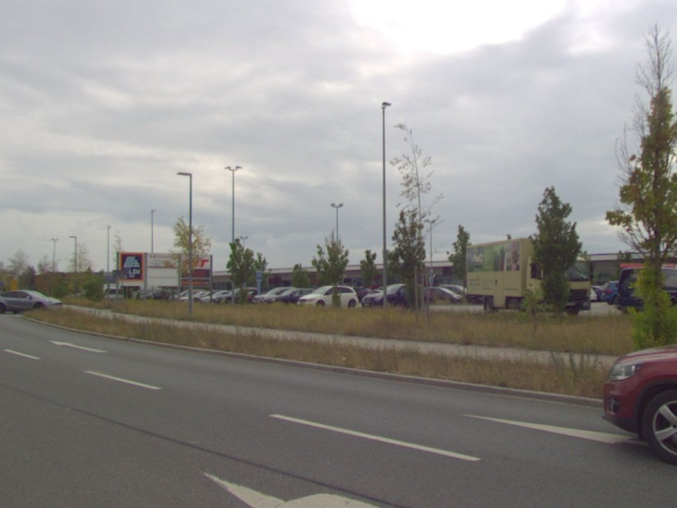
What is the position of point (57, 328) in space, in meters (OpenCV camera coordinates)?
(-12.04, 3.15, 27.92)

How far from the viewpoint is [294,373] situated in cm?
1251

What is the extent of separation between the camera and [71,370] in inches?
495

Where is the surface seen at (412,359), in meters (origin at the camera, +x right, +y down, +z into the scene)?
(1.67, 2.30, 14.02)

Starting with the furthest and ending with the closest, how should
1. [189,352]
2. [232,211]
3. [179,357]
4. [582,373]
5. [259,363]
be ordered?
[232,211], [189,352], [179,357], [259,363], [582,373]

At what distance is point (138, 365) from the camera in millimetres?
13901

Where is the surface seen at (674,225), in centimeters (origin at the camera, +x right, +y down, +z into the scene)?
(516, -43, 945)

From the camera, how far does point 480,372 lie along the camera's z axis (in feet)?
34.8

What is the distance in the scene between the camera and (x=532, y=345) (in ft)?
51.3

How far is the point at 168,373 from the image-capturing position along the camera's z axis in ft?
40.4

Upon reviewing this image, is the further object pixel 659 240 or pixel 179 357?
pixel 179 357

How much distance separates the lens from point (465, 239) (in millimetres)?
47326

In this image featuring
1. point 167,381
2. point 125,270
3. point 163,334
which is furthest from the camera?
point 125,270

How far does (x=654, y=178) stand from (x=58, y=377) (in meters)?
10.5

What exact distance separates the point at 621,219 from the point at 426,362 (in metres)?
5.31

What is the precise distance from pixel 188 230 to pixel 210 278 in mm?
20610

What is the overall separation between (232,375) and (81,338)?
42.6 feet

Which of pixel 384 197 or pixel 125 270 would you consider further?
pixel 125 270

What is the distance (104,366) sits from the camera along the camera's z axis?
13519mm

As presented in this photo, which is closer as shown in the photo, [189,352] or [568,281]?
[189,352]

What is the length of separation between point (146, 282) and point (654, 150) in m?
49.9

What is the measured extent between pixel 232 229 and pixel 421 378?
39083 mm

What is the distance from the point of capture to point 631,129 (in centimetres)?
970
